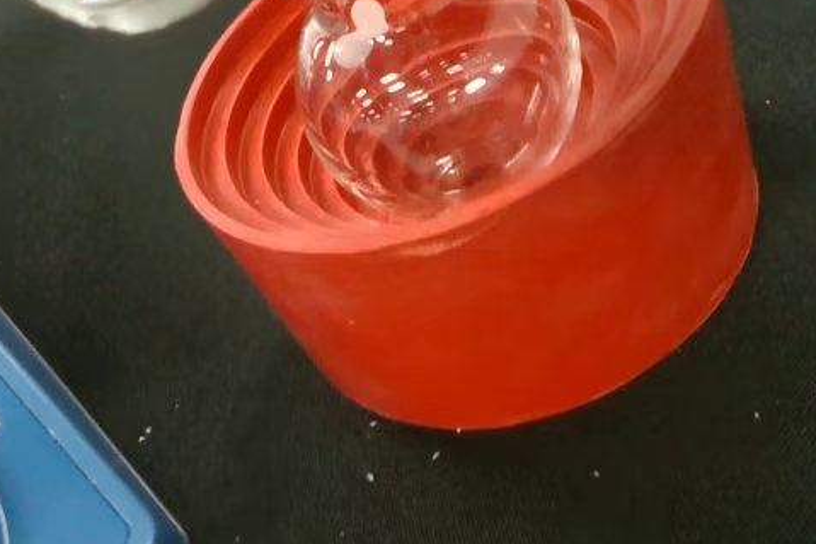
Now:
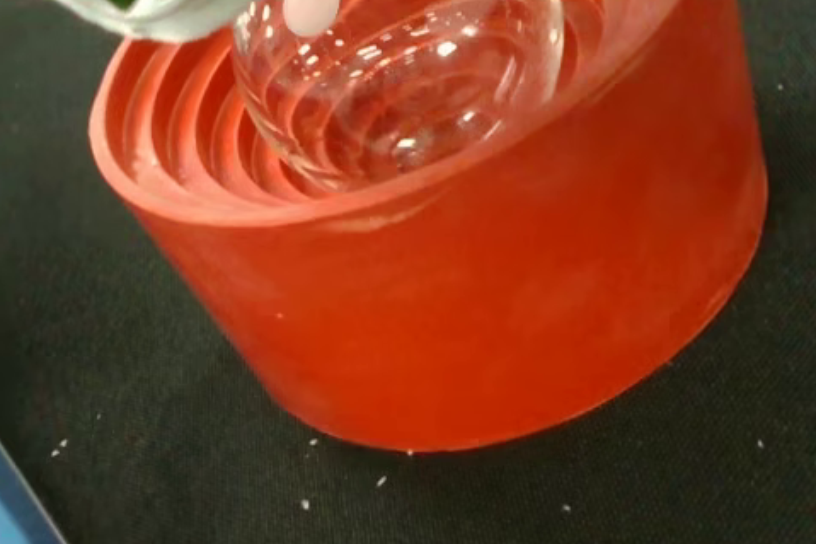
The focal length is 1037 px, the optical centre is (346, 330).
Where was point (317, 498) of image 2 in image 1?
[380, 472]
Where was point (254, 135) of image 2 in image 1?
[311, 156]
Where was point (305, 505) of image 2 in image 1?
[370, 478]
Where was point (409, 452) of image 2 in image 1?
[458, 430]
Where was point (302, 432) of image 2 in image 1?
[362, 415]
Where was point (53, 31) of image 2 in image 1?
[92, 44]
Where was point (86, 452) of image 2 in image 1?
[169, 438]
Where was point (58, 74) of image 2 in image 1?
[102, 86]
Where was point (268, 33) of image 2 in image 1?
[328, 76]
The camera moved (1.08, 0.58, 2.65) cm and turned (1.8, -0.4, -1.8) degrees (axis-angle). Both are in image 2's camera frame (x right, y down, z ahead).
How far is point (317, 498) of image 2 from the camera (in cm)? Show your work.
In image 1: (380, 472)
Lens distortion: small
With the camera's turn undone = (380, 472) rotated by (-1.8, 0.4, 1.8) degrees = (382, 506)
Parallax in x = 382 − 317 = 65 px
Pixels from centre = 382 − 346 = 36 px
Depth = (focal length × move right − pixels from centre × move ahead) ÷ parallax = (1037 × 1.08 − 36 × 2.65) ÷ 65 = (1119.96 − 95.4) ÷ 65 = 1024.56 ÷ 65 = 15.8 cm
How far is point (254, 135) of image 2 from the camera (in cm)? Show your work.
In image 1: (311, 156)
Lens distortion: small
With the camera's turn undone = (311, 156) rotated by (-1.8, 0.4, 1.8) degrees = (323, 188)
Parallax in x = 323 − 254 = 69 px
Pixels from centre = 323 − 346 = -23 px
Depth = (focal length × move right − pixels from centre × move ahead) ÷ parallax = (1037 × 1.08 − (-23) × 2.65) ÷ 69 = (1119.96 − (-60.95)) ÷ 69 = 1180.91 ÷ 69 = 17.1 cm
